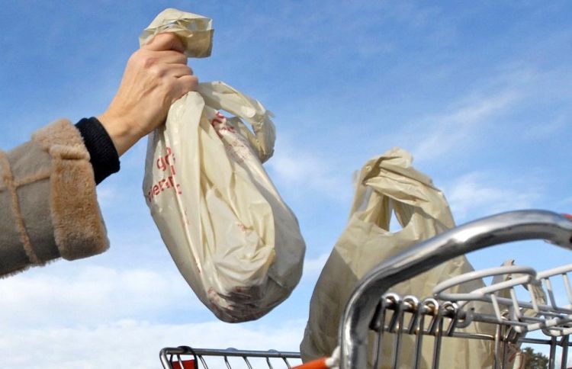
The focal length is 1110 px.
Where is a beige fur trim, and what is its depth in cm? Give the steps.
Position in the image: (72, 193)
Endpoints: (58, 121), (84, 257)
Size in the image = √((84 − 58)² + (257 − 121)²) = 138 px
Physical size ≈ 15.0 cm
Depth = focal length × physical size / size in the image = 1110 × 15.0 / 138 = 120.7 cm
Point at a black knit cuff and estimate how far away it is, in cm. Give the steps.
Position in the image: (98, 148)
Endpoints: (87, 118), (109, 174)
Size in the image = √((109 − 87)² + (174 − 118)²) = 60 px
Physical size ≈ 6.8 cm
Depth = focal length × physical size / size in the image = 1110 × 6.8 / 60 = 125.8 cm
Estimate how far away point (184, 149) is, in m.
1.262
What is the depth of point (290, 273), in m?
1.218
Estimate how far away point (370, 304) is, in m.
0.948
